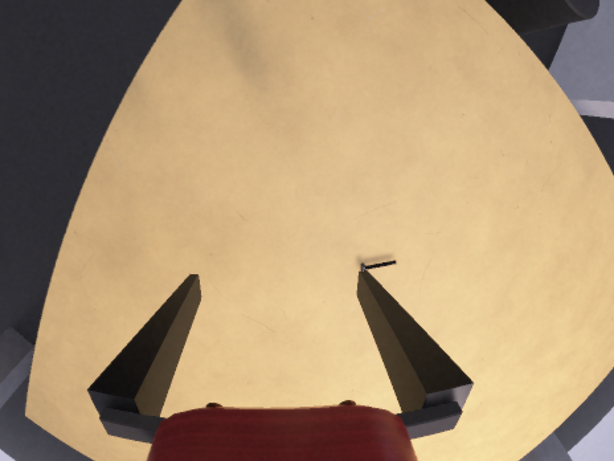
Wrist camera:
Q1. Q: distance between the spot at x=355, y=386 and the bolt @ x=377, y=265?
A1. The distance is about 165 mm.

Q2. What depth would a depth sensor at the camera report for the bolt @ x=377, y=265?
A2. Its depth is about 291 mm.

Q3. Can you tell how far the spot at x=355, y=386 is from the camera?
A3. The camera is 355 mm from the spot at x=355, y=386.

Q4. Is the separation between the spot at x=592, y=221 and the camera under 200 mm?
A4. nope

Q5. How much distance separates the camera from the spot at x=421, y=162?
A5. Roughly 266 mm.

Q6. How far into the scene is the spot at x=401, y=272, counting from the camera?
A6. I'd estimate 302 mm.

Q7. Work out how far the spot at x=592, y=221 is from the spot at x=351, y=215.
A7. Straight line: 333 mm.

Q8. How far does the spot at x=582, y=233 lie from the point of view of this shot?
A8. Its depth is about 312 mm.

